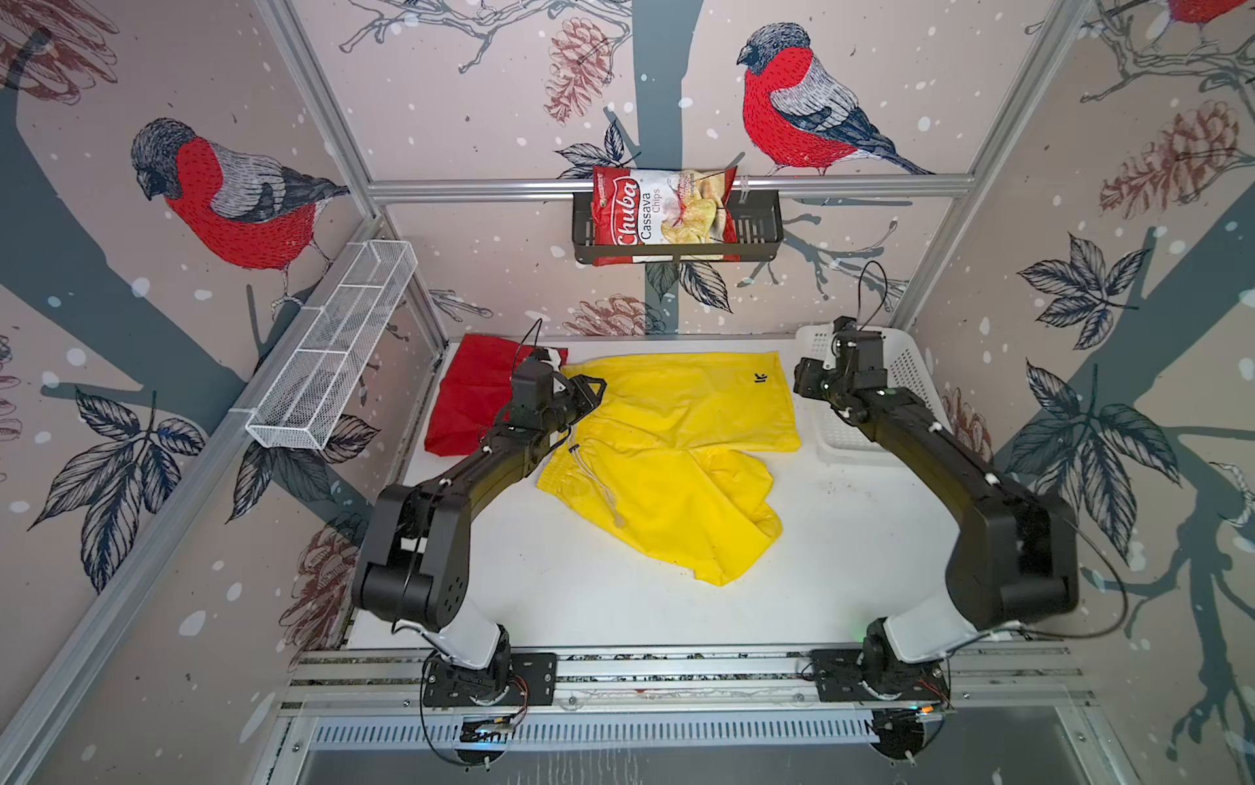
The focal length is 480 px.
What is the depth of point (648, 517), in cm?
90.3
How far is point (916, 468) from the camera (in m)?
0.572
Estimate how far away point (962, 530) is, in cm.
47.5
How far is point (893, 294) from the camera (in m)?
1.204
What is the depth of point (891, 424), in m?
0.608
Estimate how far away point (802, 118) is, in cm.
90.3
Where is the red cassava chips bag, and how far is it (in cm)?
(632, 207), 91.0 cm
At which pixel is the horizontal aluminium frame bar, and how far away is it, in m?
(844, 188), 0.967 m
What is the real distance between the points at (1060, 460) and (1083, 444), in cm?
5.5
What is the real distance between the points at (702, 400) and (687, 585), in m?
0.406
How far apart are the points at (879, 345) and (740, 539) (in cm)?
41.7
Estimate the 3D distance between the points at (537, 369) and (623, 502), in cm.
34.6
